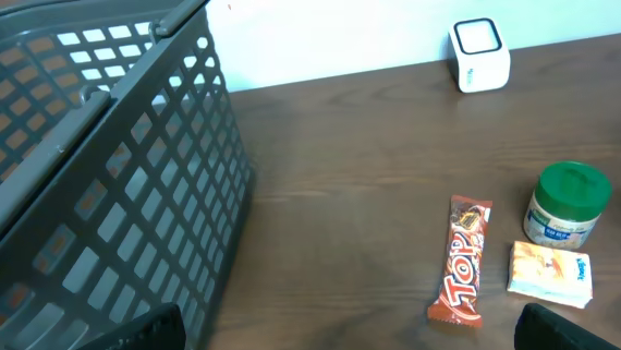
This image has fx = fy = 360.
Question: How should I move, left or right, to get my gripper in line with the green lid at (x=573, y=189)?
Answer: From what I can see, right.

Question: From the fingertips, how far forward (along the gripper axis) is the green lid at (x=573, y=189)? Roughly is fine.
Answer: Approximately 26 cm.

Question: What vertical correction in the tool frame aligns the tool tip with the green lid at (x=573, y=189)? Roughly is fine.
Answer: Go 8 cm down.

